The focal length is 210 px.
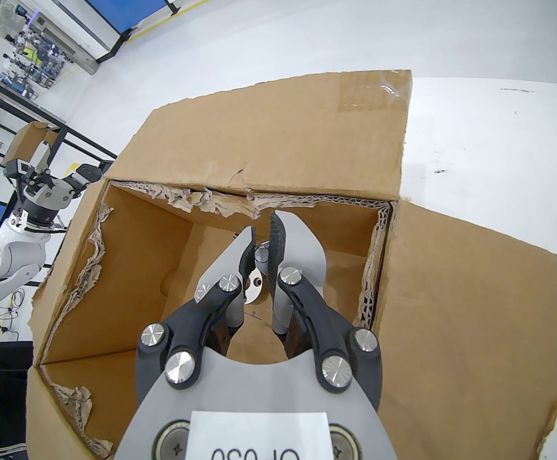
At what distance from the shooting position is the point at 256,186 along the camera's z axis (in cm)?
15.2

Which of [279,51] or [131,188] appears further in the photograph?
[279,51]

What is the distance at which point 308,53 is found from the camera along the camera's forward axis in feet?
4.383

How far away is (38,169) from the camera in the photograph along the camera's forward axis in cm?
32.3

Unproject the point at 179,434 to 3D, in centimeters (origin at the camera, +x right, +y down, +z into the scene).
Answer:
(-2.3, 4.8, 4.8)

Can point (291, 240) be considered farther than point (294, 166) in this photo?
No

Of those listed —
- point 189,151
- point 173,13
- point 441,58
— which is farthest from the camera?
point 173,13

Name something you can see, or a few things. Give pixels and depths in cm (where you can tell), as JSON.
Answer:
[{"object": "round metal flange", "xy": [253, 285]}, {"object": "open box", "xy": [279, 141], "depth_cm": 15.8}]

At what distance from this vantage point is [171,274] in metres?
0.344

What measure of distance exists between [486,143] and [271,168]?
273 mm

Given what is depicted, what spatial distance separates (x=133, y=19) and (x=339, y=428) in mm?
4459

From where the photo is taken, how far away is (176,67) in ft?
6.534

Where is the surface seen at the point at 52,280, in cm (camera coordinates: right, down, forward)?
(-27.1, 6.1, 23.2)

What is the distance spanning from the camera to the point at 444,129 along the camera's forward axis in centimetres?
26.5

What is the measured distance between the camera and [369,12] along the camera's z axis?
1.222 m

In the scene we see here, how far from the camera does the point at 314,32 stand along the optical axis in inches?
53.87

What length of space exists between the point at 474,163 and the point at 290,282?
289 millimetres
